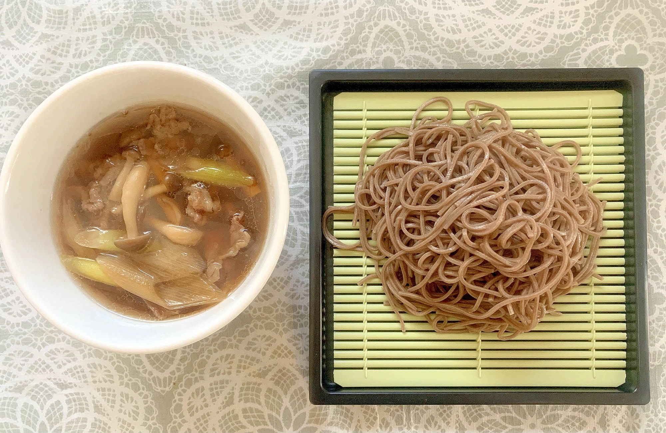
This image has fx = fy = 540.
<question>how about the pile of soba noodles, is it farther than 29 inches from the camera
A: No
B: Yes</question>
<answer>A</answer>
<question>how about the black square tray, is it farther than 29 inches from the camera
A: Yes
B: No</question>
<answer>B</answer>
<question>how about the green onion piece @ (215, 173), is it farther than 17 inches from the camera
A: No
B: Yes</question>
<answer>A</answer>
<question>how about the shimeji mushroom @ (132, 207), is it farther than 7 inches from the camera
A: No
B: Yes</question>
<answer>B</answer>
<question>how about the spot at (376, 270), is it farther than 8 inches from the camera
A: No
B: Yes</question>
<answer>B</answer>
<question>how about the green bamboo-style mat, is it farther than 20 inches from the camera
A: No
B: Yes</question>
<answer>A</answer>
